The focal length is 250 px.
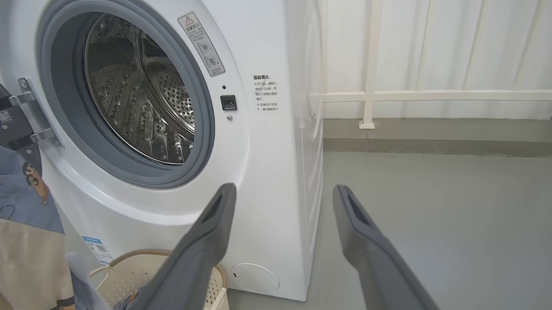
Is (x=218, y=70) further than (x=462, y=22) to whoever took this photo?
No

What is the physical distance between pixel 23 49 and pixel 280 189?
496 millimetres

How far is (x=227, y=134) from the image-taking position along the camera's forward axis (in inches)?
14.80

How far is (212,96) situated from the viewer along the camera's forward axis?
34.9cm

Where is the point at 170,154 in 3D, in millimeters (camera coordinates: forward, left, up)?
(572, 249, 3)

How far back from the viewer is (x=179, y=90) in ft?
2.300

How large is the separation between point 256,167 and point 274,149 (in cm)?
4.5

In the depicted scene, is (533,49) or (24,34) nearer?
(24,34)

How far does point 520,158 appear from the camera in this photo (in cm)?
87.5

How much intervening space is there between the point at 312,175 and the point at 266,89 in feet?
0.842

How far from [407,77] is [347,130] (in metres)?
0.318

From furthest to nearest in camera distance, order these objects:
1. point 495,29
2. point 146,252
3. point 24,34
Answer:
point 495,29 → point 146,252 → point 24,34

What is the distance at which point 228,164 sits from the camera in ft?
1.328

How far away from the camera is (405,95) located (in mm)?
994

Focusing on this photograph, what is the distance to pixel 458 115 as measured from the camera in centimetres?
102.9

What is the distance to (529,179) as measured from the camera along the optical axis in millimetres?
777

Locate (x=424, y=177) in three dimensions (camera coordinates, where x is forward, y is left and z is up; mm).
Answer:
(856, -528, -81)

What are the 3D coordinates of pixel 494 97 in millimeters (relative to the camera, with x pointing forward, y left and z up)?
(919, -861, 227)

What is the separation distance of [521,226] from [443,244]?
0.779ft

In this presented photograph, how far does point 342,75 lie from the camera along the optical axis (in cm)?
101.8

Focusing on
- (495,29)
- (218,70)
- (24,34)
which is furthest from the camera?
(495,29)

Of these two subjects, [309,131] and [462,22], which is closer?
[309,131]

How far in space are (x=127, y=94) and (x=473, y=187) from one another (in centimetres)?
105.6
